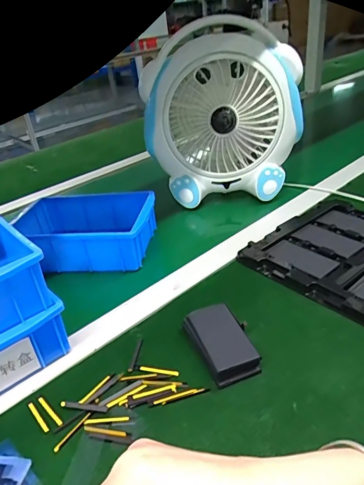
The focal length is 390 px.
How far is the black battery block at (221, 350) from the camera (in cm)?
38.3
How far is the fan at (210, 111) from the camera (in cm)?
65.1
